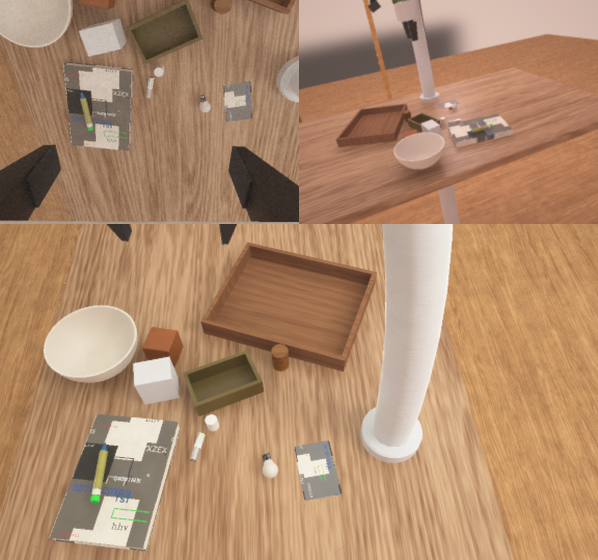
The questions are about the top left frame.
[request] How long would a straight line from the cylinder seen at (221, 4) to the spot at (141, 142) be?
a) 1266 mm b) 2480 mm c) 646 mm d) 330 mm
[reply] d) 330 mm
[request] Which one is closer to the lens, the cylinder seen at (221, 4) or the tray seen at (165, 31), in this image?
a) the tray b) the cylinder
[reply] b) the cylinder
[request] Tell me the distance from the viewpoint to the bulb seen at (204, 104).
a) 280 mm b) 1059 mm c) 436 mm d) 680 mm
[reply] c) 436 mm
